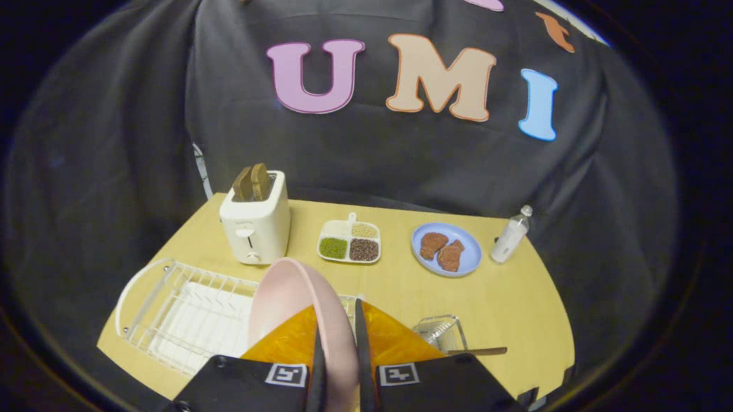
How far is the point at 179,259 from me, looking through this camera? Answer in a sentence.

In this image, the depth of the point at 179,259 is roughly 0.432 m.

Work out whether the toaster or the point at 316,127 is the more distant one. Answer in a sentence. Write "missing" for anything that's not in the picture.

Of the toaster and the point at 316,127, the one farther from the camera is the point at 316,127.

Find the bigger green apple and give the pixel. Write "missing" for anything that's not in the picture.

missing

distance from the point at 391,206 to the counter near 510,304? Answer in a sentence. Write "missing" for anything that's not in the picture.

Taking depth into account, the point at 391,206 and the counter near 510,304 are 0.586 m apart.

